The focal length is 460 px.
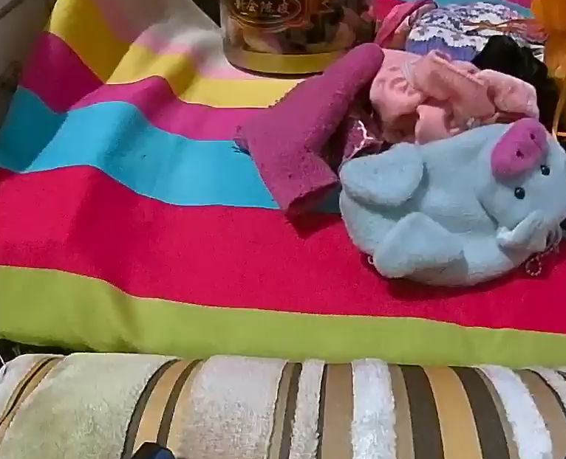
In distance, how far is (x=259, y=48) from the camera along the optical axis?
0.350 m

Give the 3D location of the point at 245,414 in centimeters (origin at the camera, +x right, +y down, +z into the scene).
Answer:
(-1.2, 5.4, 12.6)

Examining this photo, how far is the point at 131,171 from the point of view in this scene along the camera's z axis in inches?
10.39

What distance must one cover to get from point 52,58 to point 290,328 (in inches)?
10.18

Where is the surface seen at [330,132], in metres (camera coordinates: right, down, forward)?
(0.024, -0.053, 0.242)

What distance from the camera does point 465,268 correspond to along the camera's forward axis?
197 millimetres

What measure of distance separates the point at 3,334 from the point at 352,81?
0.787 ft

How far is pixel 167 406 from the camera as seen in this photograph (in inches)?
5.17

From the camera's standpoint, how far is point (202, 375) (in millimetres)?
143

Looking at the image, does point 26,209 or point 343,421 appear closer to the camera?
point 343,421

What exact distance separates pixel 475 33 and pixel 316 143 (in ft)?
0.515

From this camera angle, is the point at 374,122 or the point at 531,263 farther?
the point at 374,122

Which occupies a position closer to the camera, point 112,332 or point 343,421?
point 343,421

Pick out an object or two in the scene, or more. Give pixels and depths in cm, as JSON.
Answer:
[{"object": "stripy cloth", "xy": [154, 241], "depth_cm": 23.7}, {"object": "blue pig", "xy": [450, 205], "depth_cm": 19.7}]

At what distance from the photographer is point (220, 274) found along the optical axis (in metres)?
0.222

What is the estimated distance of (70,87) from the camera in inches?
11.79

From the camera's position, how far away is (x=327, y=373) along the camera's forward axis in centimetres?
14.0

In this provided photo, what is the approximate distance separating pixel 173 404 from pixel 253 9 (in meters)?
0.298
